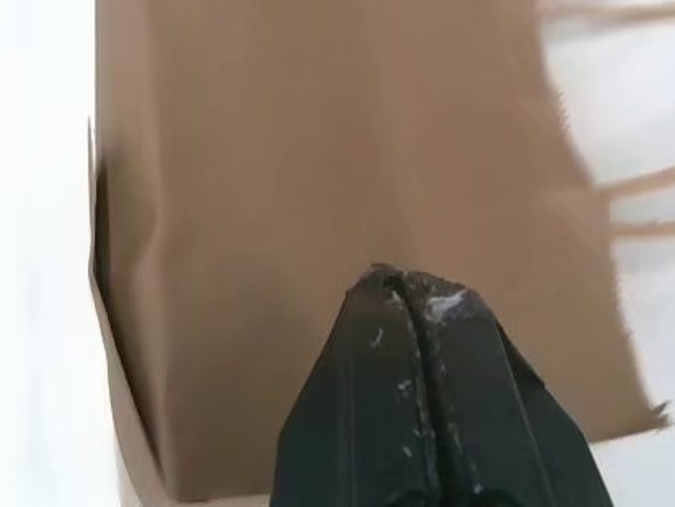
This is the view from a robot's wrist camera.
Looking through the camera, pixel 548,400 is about 6.8 centimetres away.
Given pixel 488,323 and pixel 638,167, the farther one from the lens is pixel 638,167.
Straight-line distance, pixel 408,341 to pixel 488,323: 1.0 centimetres.
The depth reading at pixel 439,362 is 6.9 centimetres.
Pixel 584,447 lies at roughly 6.4 centimetres from the camera.
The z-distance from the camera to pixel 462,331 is 7.3 centimetres.
